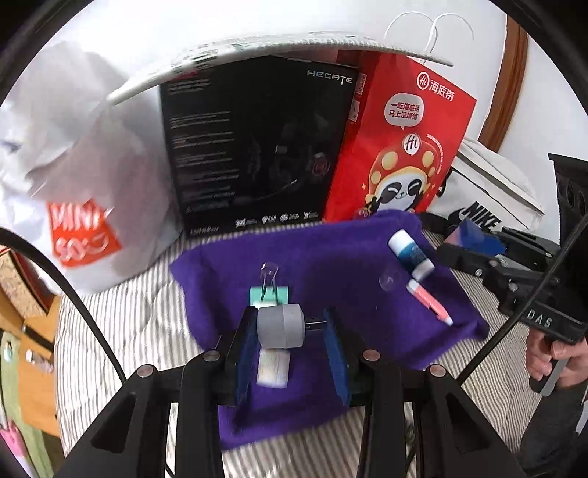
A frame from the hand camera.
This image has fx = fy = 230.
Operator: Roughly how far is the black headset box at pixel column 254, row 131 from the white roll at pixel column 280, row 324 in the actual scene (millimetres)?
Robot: It's about 197 mm.
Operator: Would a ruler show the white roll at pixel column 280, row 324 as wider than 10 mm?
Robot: yes
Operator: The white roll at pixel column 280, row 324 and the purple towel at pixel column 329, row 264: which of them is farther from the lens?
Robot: The farther one is the purple towel.
